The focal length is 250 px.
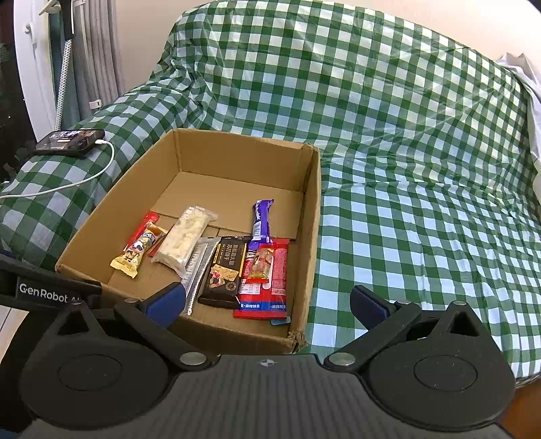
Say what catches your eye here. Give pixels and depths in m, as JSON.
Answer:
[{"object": "checked cloth", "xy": [422, 162], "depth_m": 0.602}]

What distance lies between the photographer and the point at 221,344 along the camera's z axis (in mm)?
207

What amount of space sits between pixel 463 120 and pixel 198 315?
2.713ft

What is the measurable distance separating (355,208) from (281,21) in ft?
1.740

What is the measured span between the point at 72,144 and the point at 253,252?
35.6 cm

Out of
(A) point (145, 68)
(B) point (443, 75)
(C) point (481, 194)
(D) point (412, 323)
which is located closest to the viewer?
(D) point (412, 323)

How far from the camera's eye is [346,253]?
0.411 meters

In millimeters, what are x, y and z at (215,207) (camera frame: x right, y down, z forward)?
(-90, -33, 432)

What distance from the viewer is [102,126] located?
0.383 meters

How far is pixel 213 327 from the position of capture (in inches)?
7.48

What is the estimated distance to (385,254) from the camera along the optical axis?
41.3 cm

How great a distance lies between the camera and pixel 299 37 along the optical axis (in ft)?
1.735

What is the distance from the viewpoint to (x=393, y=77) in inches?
21.07

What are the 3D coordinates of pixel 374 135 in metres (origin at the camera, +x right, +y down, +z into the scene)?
(0.286, -0.246, 0.611)

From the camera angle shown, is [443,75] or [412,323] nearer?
[412,323]

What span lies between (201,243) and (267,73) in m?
0.506

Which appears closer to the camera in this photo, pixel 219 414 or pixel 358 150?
pixel 219 414

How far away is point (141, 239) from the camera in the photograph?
1.066ft
